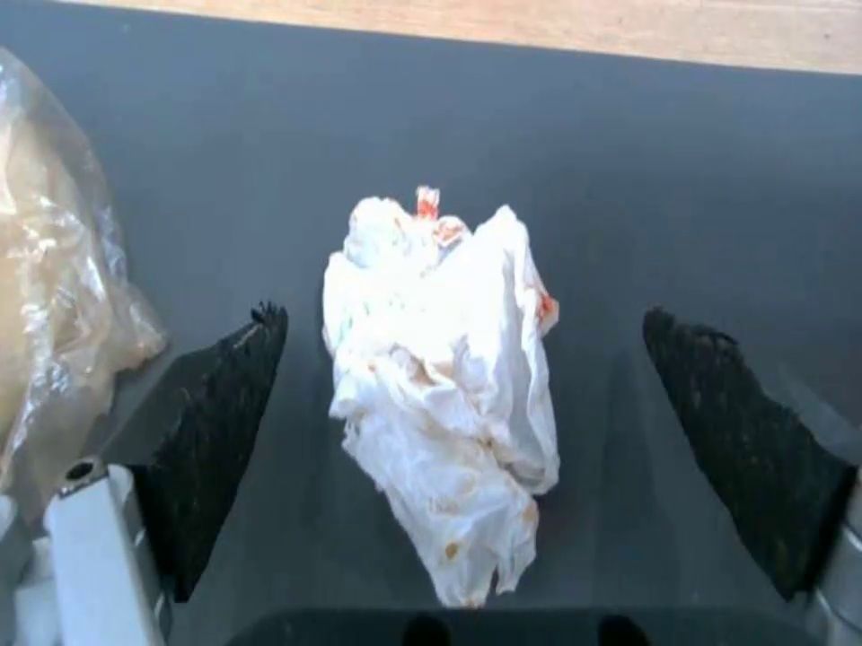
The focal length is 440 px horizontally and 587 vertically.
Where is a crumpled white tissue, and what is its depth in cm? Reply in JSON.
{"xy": [444, 396], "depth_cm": 9.3}
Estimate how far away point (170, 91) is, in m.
0.150
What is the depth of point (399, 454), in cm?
8.5
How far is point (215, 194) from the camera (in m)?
0.135
